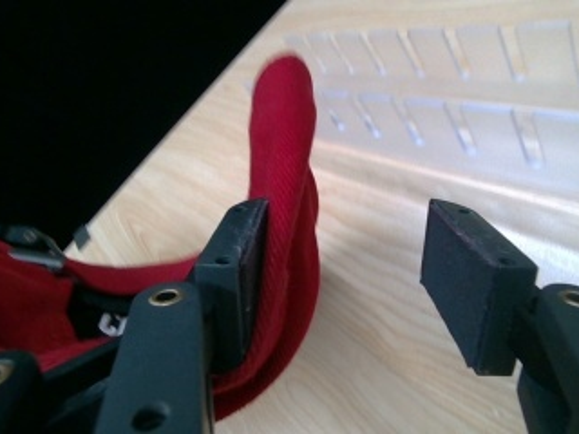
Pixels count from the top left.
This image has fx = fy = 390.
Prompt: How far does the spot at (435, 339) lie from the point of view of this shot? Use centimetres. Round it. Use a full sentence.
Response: Seen from the camera, the spot at (435, 339) lies at a depth of 21 cm.

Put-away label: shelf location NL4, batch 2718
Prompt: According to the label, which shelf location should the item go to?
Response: Shelf location NL4

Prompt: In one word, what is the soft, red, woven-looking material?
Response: Fabric

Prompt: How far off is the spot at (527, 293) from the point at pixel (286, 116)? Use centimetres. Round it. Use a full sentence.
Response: Between the point at pixel (286, 116) and the spot at (527, 293), the distance is 9 cm.

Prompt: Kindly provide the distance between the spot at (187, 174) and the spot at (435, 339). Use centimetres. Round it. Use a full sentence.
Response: The distance separating the spot at (187, 174) and the spot at (435, 339) is roughly 36 cm.

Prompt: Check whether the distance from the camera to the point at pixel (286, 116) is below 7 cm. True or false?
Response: False

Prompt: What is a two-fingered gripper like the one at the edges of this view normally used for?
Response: It is used for grasping and holding objects.

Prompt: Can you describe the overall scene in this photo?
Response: A dark robotic gripper is over a pale wood-grain surface, with a piece of red fabric by its left finger. A clear, ridged plastic item lies toward the upper right, and the upper left corner is black.

